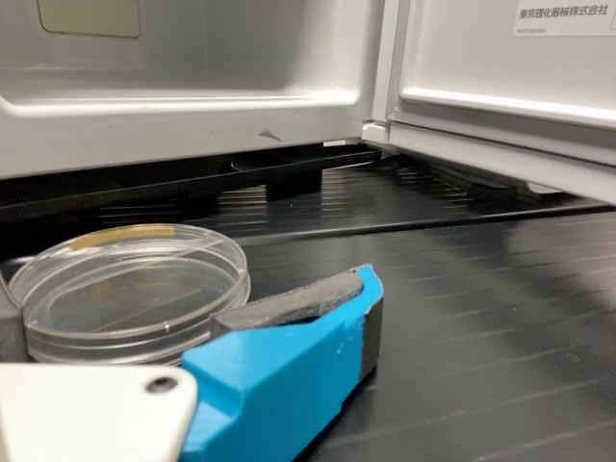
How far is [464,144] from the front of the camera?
31.4 centimetres

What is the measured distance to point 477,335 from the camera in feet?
0.611

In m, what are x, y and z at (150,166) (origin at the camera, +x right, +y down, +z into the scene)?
(-0.101, -0.040, 0.285)

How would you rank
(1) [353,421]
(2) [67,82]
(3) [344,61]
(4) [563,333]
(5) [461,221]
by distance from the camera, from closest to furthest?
(1) [353,421]
(4) [563,333]
(5) [461,221]
(3) [344,61]
(2) [67,82]

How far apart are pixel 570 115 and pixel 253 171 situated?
0.669 ft

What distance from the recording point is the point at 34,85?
1.467 ft

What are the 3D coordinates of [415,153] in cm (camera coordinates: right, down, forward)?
(9.4, -6.3, 36.9)

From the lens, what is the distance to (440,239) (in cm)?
28.2

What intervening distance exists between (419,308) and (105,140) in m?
0.195

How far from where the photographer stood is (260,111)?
1.056 ft

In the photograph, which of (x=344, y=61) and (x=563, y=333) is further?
(x=344, y=61)

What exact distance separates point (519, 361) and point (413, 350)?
4.1 cm

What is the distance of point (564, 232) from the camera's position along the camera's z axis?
0.965ft

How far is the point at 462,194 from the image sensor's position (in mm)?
371

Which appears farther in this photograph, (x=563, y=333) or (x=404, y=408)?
(x=563, y=333)

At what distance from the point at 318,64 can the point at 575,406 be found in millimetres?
351

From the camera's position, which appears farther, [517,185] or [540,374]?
[517,185]

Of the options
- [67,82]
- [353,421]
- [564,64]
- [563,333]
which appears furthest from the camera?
[67,82]

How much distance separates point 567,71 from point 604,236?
11.5 cm

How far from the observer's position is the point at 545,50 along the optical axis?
0.821 feet

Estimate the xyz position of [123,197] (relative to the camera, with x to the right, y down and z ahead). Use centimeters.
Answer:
(-11.1, -1.8, 26.8)

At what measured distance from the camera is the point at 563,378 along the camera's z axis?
162mm

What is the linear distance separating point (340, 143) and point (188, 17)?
0.907ft
